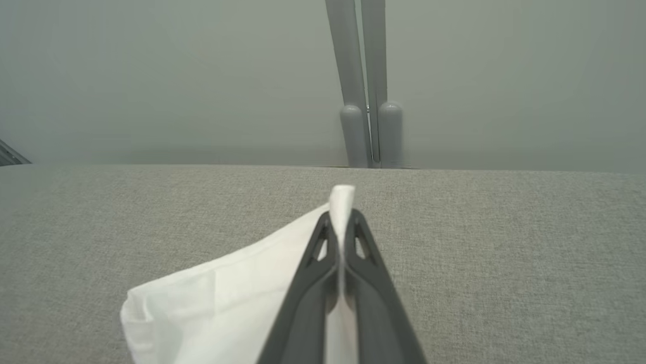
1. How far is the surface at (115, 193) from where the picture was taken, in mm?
About 330mm from the camera.
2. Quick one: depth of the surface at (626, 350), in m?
That's 0.165m.
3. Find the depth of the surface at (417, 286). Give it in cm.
Approximately 20.9cm.
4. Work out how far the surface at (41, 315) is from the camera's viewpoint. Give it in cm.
Estimated at 24.0cm.
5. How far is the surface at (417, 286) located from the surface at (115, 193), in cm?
Close to 31.4cm.
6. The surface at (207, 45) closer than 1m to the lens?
Yes.
